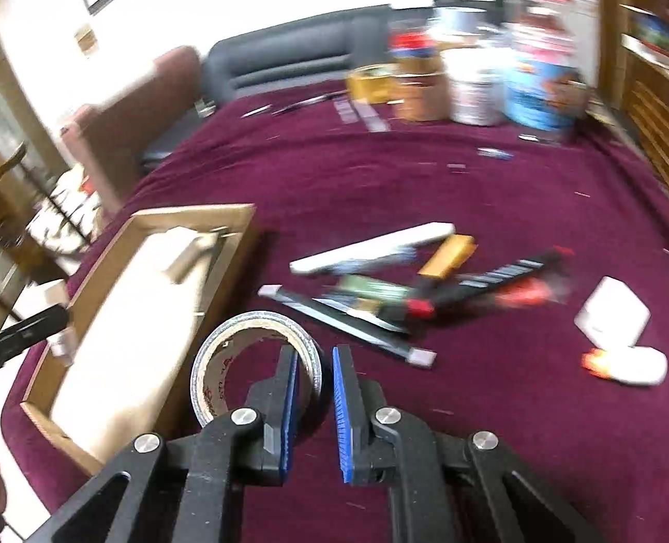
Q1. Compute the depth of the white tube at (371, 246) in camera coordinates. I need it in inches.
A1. 10.9 in.

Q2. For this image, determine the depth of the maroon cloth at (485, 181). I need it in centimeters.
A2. 31.8 cm.

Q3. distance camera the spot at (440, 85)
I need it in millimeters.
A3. 370 mm.

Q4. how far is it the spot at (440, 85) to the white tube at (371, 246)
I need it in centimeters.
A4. 27.9 cm.

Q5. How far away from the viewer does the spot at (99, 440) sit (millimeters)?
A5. 201 mm.

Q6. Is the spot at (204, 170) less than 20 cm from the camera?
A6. Nope.

